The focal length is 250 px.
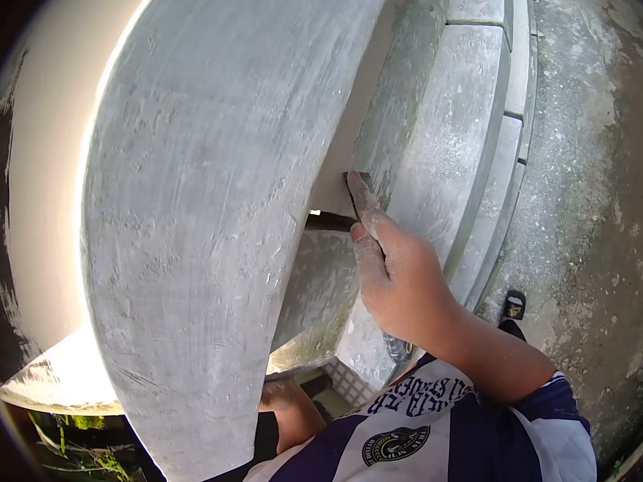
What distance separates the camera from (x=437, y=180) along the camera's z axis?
246 millimetres

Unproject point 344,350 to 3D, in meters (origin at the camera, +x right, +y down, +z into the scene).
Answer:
(0.030, 0.156, 0.325)

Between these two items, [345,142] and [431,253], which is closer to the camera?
[431,253]

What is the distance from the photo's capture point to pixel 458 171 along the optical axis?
0.749 ft

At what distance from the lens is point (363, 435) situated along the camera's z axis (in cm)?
20.8

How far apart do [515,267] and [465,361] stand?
109.0 cm

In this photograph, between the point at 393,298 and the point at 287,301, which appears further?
the point at 287,301

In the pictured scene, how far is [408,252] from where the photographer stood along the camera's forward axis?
17.9cm

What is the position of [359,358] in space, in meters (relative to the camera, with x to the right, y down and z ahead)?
(0.048, 0.160, 0.306)

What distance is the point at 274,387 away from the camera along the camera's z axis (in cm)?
25.1

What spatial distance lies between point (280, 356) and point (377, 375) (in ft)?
0.433

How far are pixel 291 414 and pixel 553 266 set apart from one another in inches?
48.77

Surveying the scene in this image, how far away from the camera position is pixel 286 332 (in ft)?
0.805

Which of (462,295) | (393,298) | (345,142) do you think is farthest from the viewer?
(462,295)

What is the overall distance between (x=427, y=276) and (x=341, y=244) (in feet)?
0.324

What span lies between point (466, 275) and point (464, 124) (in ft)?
1.121

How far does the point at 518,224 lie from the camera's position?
0.910 metres

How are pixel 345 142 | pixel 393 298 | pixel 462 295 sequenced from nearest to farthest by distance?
pixel 393 298 → pixel 345 142 → pixel 462 295

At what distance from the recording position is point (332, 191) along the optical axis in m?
0.223

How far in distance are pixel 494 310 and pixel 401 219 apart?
112.7cm

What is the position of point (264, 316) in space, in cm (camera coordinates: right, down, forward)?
(-2.3, 3.0, 9.4)

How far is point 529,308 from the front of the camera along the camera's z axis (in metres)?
0.852
